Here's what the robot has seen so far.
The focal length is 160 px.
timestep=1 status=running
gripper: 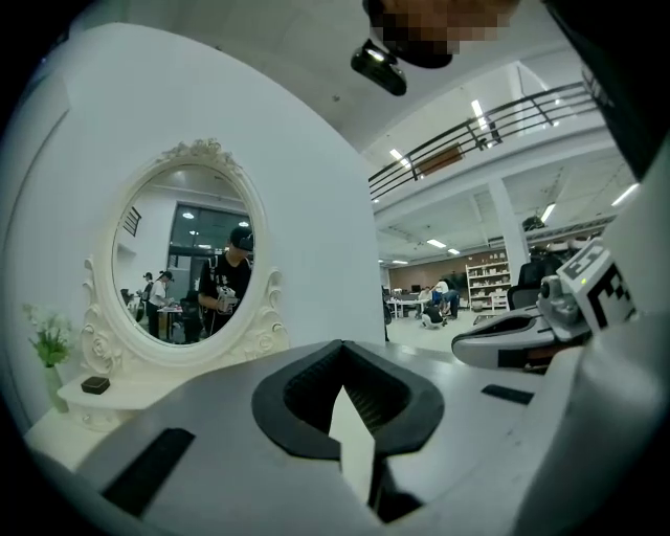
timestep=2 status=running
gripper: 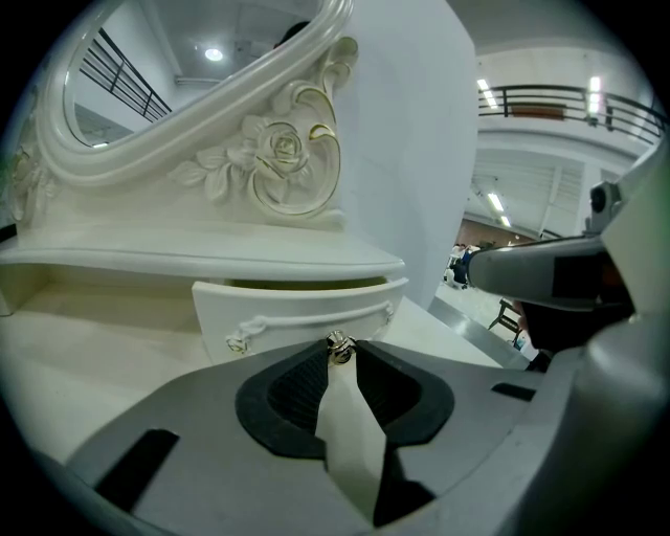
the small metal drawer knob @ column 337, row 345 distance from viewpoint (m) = 0.10
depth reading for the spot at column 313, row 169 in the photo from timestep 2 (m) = 0.19
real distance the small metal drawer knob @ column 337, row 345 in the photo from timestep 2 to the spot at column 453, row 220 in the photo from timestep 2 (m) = 0.58
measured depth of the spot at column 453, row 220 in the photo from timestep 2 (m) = 0.47
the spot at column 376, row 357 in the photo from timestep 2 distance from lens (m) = 0.08
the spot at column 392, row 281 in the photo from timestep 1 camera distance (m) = 5.52
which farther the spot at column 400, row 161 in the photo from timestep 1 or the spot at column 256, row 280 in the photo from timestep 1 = spot at column 400, row 161 in the photo from timestep 1
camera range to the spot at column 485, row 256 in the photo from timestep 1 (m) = 4.37
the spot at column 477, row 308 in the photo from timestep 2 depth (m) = 2.33
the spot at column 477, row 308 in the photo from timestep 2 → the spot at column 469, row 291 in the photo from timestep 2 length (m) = 1.01
